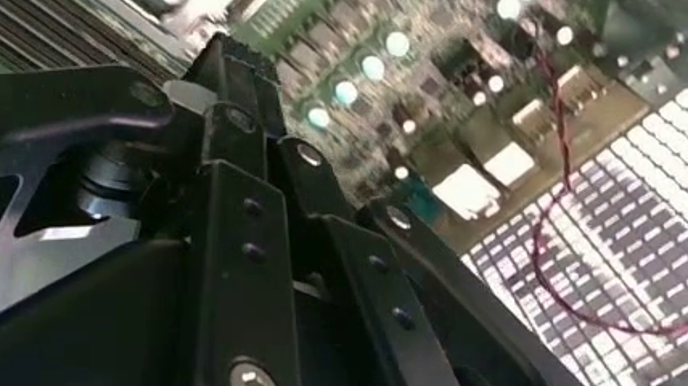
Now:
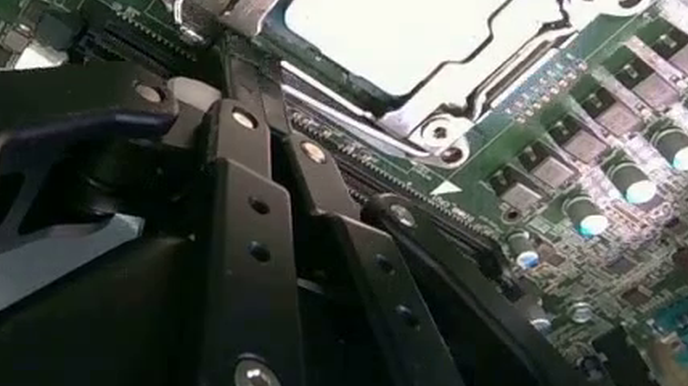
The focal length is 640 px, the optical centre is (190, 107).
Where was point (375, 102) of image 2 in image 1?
[156, 8]
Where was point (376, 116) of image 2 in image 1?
[160, 21]
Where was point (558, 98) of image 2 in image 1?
[288, 21]
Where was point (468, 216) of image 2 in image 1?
hidden
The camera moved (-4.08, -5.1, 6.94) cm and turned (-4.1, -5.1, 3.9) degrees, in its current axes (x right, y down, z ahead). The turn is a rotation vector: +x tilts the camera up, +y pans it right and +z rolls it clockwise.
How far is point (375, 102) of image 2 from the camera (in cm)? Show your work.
Same point in image 1: (156, 8)
Lens distortion: small
Corrected for the turn = (156, 8) rotated by (4.1, 5.1, -3.9) degrees = (205, -39)
Shift in x = 205 - 375 = -170 px
Pixels from centre = 205 - 190 = 15 px
Depth = (focal length × move right - pixels from centre × move ahead) / shift = (640 × (-4.08) - 15 × 6.94) / (-170) = (-2611.2 - 104.1) / (-170) = -2715.3 / (-170) = 16.0 cm
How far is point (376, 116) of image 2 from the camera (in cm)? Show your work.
Same point in image 1: (160, 21)
Lens distortion: small
Corrected for the turn = (160, 21) rotated by (4.1, 5.1, -3.9) degrees = (210, -26)
Shift in x = 210 - 376 = -166 px
Pixels from centre = 210 - 190 = 20 px
Depth = (focal length × move right - pixels from centre × move ahead) / shift = (640 × (-4.08) - 20 × 6.94) / (-166) = (-2611.2 - 138.8) / (-166) = -2750 / (-166) = 16.6 cm
